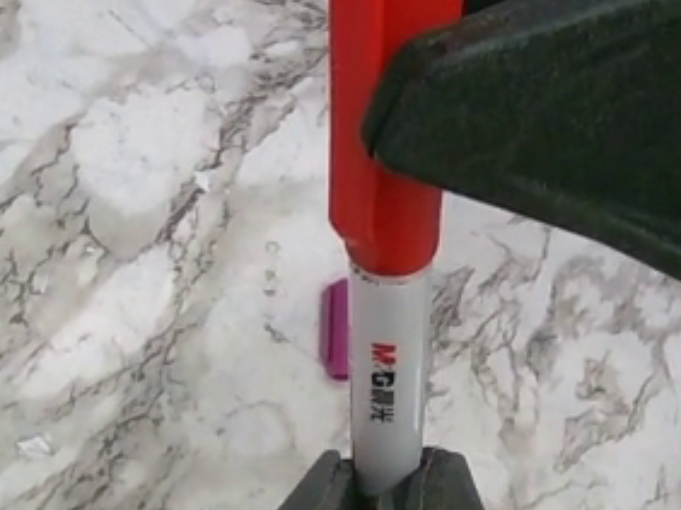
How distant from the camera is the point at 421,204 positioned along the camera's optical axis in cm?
9.8

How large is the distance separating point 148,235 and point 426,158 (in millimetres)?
278

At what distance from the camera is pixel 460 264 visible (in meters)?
0.431

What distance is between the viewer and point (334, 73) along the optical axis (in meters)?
0.091

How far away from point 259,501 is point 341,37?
0.275 meters

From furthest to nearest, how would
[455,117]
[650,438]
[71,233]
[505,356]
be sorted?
[650,438], [505,356], [71,233], [455,117]

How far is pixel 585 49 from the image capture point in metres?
0.085

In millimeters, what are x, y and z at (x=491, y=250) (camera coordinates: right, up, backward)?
(71, 2, -445)

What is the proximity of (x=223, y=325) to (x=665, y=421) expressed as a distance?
0.241m

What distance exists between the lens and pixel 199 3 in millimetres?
409

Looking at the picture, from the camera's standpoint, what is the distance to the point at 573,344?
0.452 metres

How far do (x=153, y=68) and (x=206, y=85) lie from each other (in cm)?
2.2

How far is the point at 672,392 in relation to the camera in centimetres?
47.6

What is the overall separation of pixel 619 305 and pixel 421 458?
367 millimetres

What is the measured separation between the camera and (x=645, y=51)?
3.43 inches

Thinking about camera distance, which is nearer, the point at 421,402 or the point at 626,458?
the point at 421,402

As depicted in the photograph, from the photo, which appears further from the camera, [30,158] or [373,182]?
[30,158]

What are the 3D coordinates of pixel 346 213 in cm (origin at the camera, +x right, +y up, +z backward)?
(0.1, 0.4, -9.9)

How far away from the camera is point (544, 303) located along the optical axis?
0.450 m

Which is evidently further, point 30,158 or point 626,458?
point 626,458

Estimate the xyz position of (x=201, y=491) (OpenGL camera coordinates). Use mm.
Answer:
(-48, -83, -330)

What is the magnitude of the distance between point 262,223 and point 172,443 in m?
0.098

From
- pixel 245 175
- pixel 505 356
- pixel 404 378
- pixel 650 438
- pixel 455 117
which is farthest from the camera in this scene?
pixel 650 438
